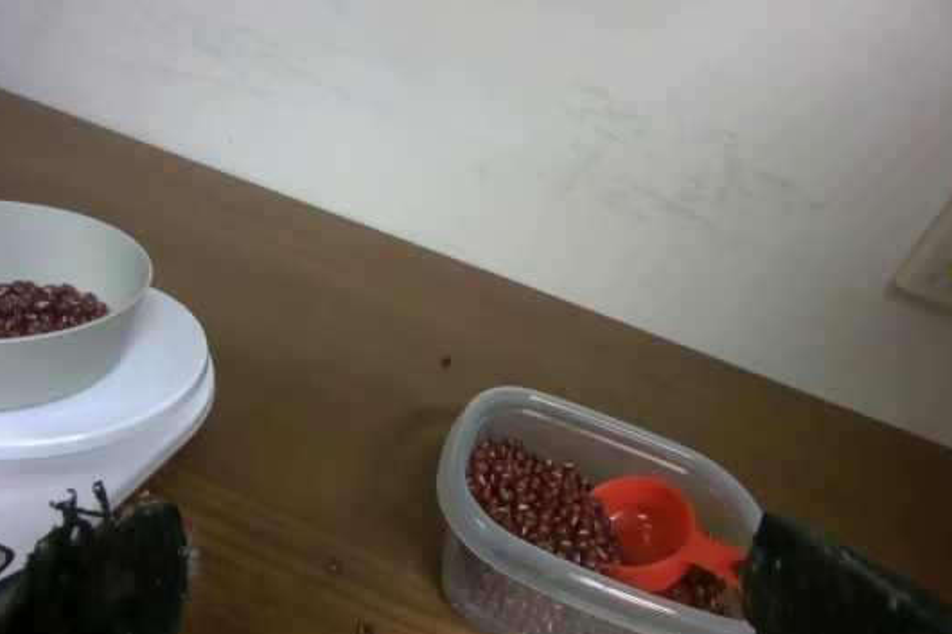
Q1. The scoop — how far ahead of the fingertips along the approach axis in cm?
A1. Looks like 14.4 cm.

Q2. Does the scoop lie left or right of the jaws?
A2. right

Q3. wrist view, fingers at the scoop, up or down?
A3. Down, in the camera frame.

